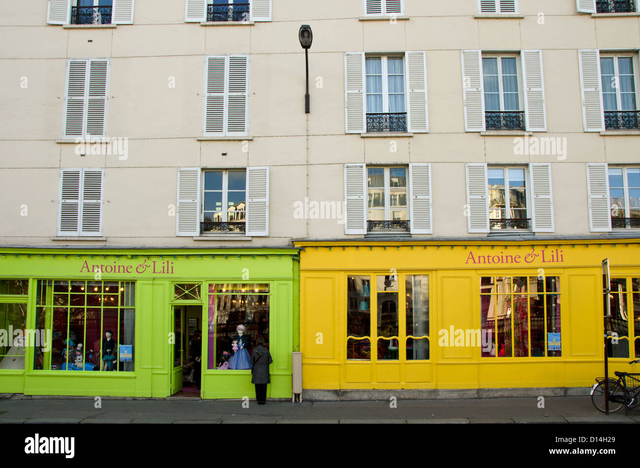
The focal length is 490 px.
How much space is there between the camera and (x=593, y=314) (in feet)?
37.8

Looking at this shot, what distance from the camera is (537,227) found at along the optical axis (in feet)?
38.8

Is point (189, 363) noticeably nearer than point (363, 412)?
No

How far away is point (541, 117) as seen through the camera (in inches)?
476

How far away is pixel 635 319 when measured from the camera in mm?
11625

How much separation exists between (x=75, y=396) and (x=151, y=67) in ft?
27.6

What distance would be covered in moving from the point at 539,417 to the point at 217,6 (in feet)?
40.5

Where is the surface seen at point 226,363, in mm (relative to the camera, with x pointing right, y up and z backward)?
(-2249, -3121, -11727)

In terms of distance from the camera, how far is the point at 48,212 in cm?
1229

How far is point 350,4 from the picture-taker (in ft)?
41.1

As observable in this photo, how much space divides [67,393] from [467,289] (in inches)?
391

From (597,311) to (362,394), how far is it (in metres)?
5.93

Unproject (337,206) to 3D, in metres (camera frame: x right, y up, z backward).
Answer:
(0.43, 0.67, -11.99)

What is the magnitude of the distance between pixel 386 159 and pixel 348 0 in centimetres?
429

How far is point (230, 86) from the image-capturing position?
40.8 ft

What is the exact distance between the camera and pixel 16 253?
11969mm

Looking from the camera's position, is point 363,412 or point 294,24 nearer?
point 363,412

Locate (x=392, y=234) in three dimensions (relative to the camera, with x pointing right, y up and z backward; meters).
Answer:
(1.79, -0.02, -11.97)

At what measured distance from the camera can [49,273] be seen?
1194 centimetres
